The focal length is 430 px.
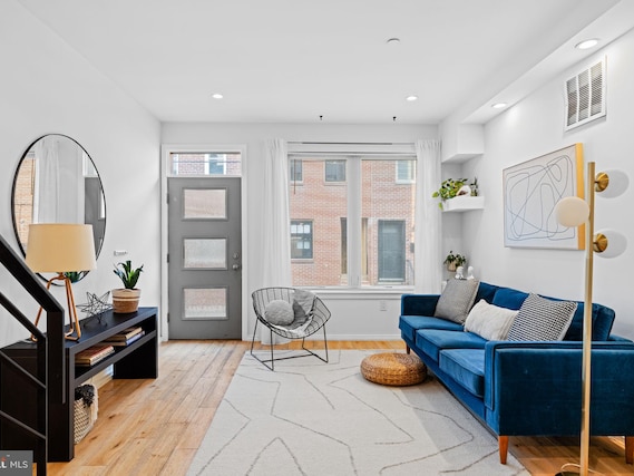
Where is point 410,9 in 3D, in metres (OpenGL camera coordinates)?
(0.57, 1.39, -2.60)

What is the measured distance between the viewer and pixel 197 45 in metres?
3.06

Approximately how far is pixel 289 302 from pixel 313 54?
243cm

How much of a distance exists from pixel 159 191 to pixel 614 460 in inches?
184

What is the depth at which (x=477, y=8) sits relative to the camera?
2.60m

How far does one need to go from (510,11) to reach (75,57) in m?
3.01

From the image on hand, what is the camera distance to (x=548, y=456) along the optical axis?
7.80 feet

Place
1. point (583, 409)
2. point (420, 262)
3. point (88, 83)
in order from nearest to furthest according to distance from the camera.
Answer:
point (583, 409) < point (88, 83) < point (420, 262)

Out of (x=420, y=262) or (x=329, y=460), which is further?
(x=420, y=262)

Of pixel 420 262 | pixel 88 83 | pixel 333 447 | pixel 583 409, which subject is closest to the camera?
pixel 583 409

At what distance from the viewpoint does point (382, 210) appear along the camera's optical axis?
5209 millimetres

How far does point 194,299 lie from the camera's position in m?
5.06

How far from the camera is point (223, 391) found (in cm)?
334

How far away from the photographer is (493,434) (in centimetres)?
264

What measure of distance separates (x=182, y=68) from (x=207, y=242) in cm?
215

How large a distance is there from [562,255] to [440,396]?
4.52ft

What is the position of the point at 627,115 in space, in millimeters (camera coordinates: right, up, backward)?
(1827, 721, -2530)

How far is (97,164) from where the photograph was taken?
345 cm

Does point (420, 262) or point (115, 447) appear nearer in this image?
point (115, 447)

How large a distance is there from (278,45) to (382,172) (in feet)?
8.13

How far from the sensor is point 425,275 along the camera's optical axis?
196 inches

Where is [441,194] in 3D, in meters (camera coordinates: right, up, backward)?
(1.42, 0.49, -4.86)
